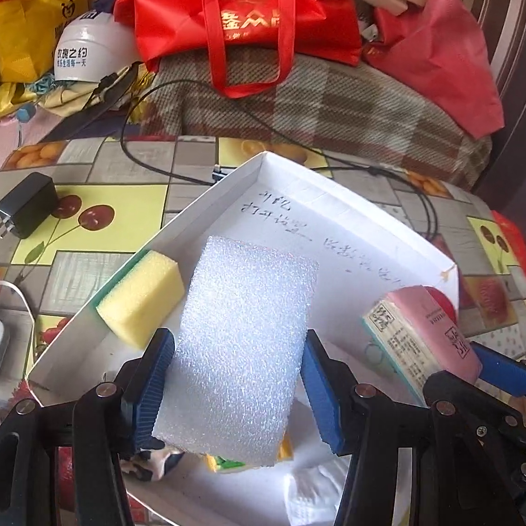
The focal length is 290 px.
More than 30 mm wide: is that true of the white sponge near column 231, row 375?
yes
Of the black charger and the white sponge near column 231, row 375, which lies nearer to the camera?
white sponge
